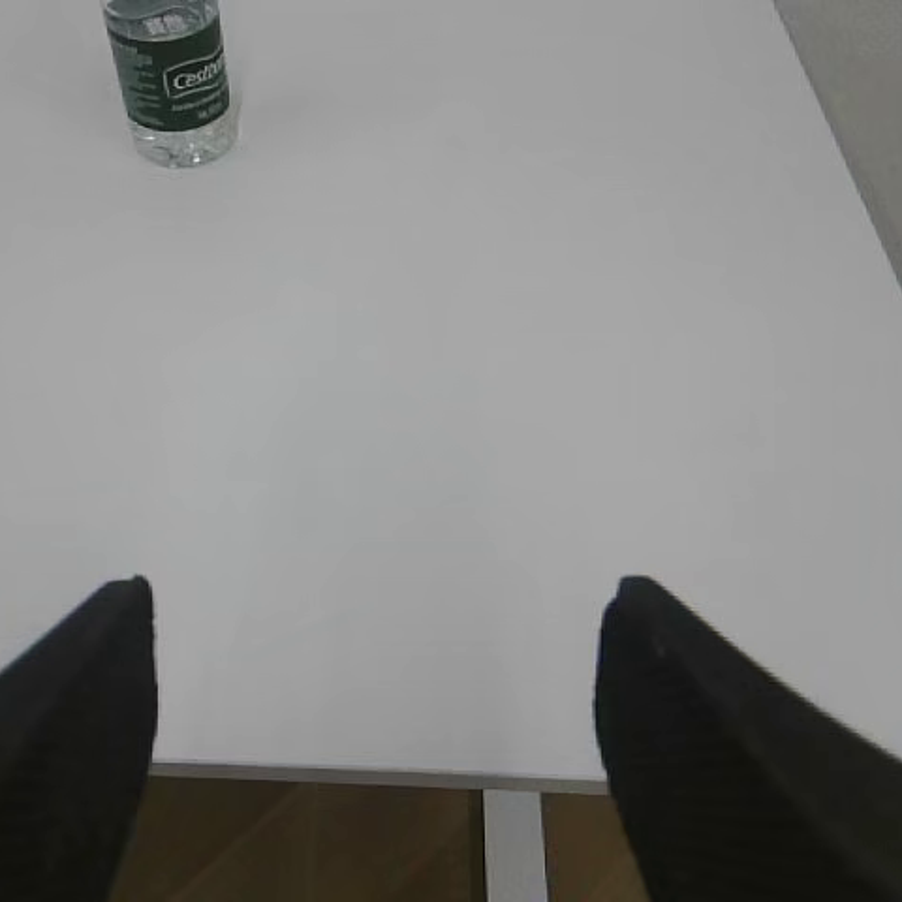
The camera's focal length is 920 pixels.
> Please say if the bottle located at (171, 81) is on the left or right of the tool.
left
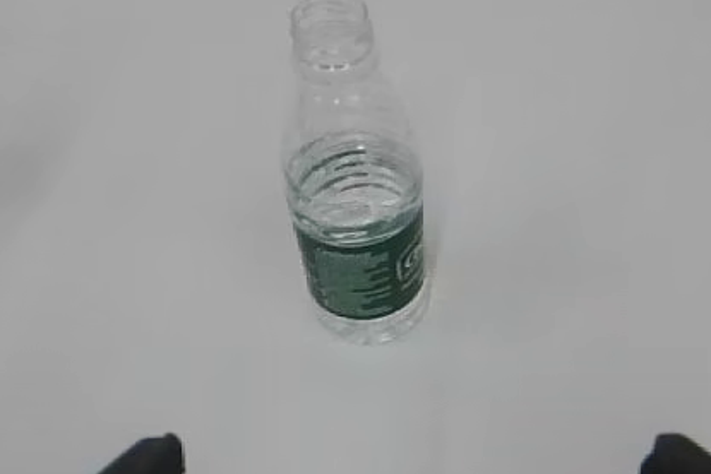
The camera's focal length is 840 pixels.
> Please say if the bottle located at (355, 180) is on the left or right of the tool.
left
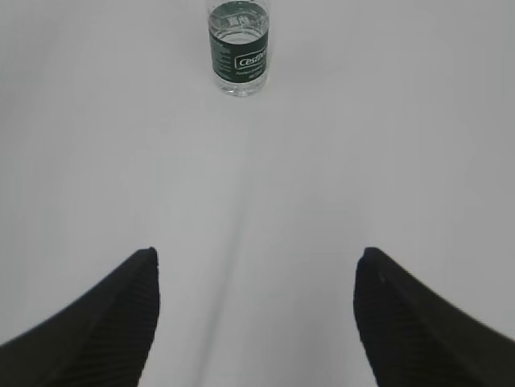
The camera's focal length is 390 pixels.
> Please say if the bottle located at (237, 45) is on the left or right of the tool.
left
